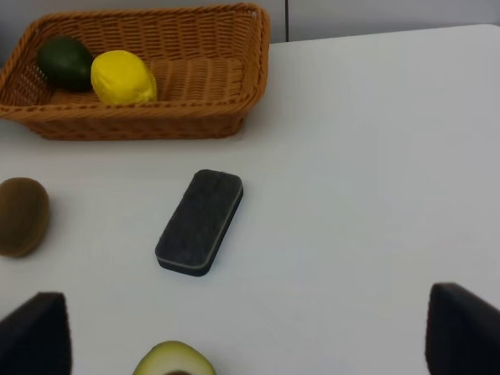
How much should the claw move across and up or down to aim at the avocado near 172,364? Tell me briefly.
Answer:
Needs 1.8 inches left and 7.1 inches down to point at the avocado near 172,364.
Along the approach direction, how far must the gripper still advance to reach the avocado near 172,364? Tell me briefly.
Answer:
About 7.3 inches, forward only.
